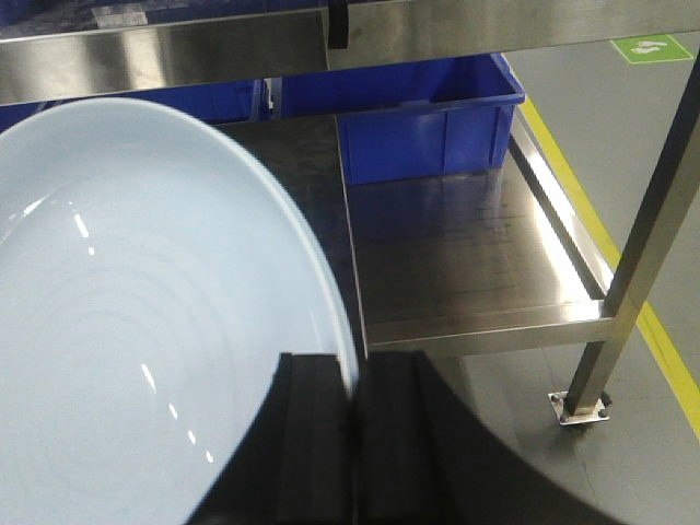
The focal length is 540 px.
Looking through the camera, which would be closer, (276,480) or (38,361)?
(276,480)

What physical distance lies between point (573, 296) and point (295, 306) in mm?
823

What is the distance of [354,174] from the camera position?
1.140 m

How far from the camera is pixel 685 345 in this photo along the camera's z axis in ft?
4.063

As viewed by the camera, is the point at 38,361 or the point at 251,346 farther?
the point at 38,361

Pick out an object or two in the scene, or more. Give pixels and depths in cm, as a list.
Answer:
- plate (142, 328): 16.8 cm

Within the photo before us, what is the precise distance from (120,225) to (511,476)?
139 mm

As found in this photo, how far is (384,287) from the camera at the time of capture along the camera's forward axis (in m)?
0.938

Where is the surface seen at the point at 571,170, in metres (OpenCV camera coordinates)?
(0.653, -0.223, 1.653)

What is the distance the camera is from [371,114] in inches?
40.36

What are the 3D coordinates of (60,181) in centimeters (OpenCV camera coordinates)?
(-9.1, -2.0, 17.2)

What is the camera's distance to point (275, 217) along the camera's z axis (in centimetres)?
14.3

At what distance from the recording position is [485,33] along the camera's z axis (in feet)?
1.633

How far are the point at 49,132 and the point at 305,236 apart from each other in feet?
0.286

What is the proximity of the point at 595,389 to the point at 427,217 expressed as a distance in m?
0.429

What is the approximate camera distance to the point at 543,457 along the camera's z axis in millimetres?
1086

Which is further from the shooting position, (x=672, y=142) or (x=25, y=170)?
(x=672, y=142)

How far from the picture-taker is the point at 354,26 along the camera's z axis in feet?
1.550
